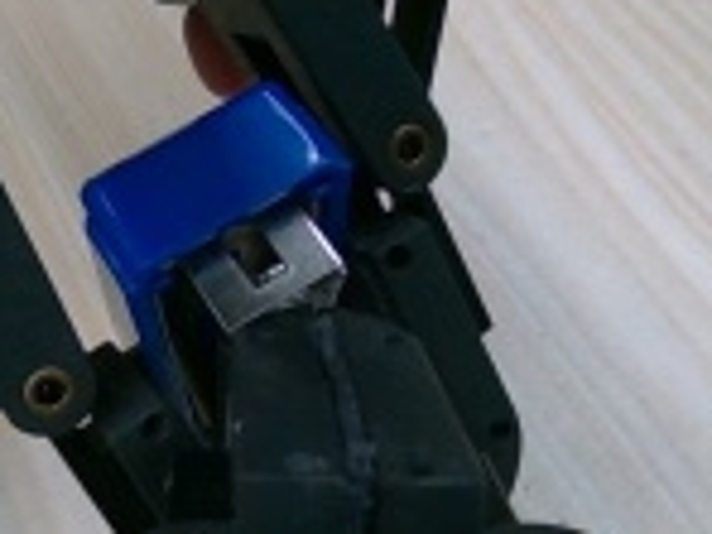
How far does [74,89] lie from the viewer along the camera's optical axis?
271mm

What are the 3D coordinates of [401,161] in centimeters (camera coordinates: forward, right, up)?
(11.9, 0.5, 1.2)

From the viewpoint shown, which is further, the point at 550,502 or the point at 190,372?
the point at 550,502

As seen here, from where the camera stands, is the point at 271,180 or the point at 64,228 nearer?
the point at 271,180

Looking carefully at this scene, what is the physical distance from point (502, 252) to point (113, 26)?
12.1 centimetres

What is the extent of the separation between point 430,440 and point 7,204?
0.046m

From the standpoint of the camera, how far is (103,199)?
89 mm

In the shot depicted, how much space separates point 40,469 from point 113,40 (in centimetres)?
12.1

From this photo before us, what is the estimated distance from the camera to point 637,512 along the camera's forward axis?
0.220 metres

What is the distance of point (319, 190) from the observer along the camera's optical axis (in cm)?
10.0

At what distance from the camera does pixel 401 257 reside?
12.4 centimetres

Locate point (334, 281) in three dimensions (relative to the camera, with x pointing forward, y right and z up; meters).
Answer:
(0.100, -0.002, -0.001)

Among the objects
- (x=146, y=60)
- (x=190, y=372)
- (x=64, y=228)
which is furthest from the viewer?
(x=146, y=60)

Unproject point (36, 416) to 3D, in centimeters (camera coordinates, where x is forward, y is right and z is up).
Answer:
(10.3, -3.3, -1.5)

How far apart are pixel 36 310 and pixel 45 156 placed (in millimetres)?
170

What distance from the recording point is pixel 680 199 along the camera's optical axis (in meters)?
0.259

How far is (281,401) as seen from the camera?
82 millimetres

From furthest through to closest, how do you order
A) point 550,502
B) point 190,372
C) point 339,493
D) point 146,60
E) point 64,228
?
point 146,60 → point 64,228 → point 550,502 → point 190,372 → point 339,493

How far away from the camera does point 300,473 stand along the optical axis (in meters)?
0.073

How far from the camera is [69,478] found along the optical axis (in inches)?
8.61

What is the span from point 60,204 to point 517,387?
0.117m

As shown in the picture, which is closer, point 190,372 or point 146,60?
point 190,372

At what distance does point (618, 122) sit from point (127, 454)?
19.0 centimetres
